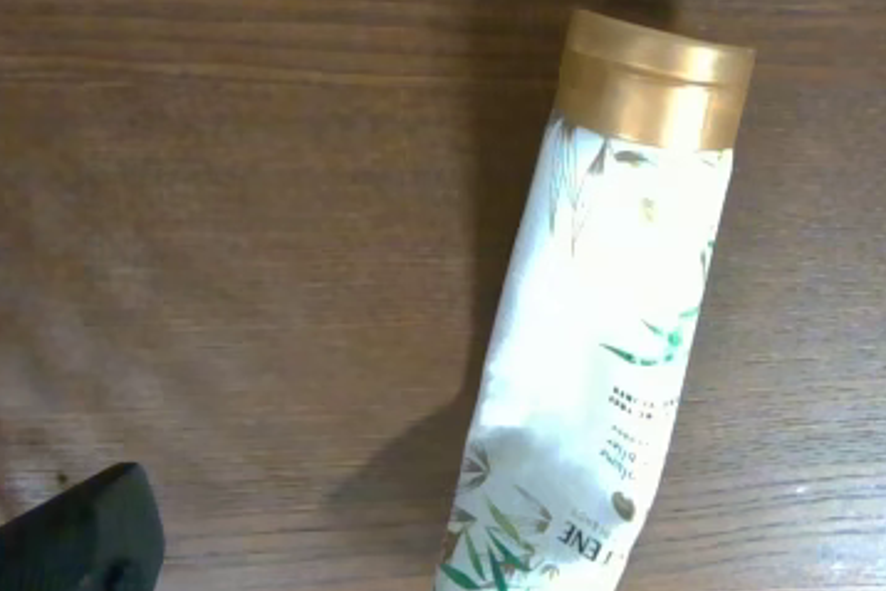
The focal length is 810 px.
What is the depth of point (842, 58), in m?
0.234
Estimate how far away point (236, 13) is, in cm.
22.1
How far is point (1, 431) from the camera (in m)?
0.250
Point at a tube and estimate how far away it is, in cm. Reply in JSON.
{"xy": [605, 280], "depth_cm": 20.4}
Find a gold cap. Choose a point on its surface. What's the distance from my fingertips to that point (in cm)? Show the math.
Where the fingertips would meet: at (553, 503), depth ≈ 9.5 cm
Gold cap: at (654, 82), depth ≈ 18.5 cm
Forward = object depth - fingertip depth = 18.5 - 9.5 = 9.0 cm
Right of the fingertips ≈ 2.2 cm
Down from the fingertips ≈ -6.5 cm
Distance = √(forward² + right² + down²) = √(9.0² + 2.2² + (-6.5)²) = 11.3 cm
